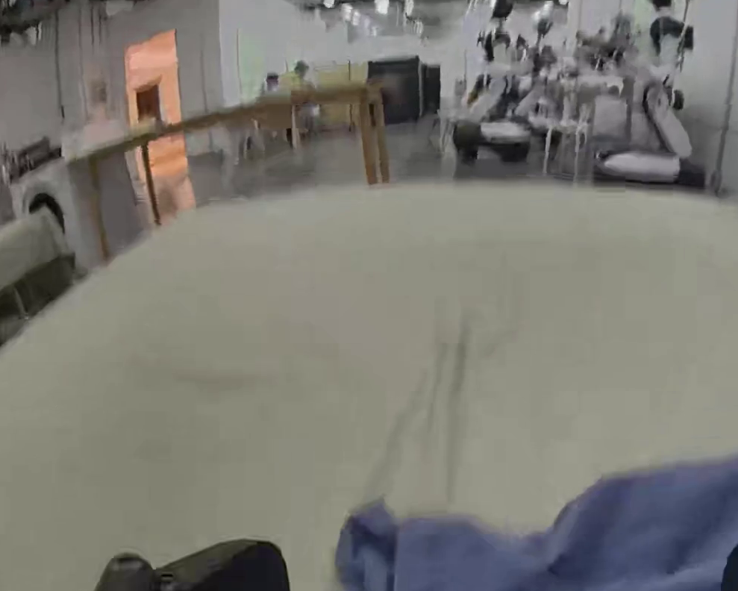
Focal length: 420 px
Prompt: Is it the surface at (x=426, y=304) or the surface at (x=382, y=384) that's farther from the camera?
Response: The surface at (x=426, y=304)

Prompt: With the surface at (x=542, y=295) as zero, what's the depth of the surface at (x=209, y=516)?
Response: -20.5 cm

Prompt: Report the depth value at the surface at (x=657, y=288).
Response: 45.5 cm

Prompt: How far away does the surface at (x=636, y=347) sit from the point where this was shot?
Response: 35.5 cm

